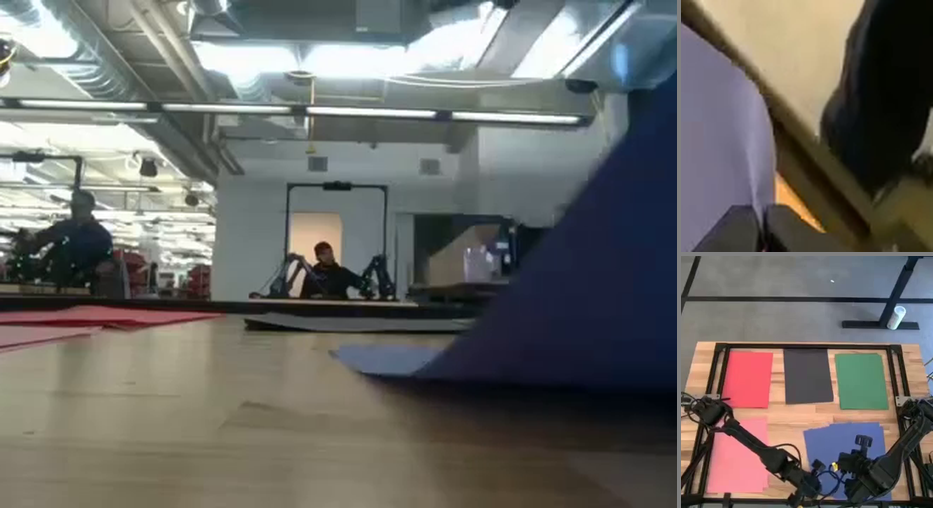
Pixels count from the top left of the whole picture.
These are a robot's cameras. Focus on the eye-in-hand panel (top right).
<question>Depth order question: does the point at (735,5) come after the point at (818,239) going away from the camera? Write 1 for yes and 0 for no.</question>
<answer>1</answer>
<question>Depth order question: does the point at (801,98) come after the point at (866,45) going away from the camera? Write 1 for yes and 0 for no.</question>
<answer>1</answer>
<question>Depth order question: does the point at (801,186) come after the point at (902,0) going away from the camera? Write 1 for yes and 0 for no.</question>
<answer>0</answer>
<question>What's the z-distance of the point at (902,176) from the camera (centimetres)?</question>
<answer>88.7</answer>
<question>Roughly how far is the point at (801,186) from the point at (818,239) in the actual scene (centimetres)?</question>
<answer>10.3</answer>
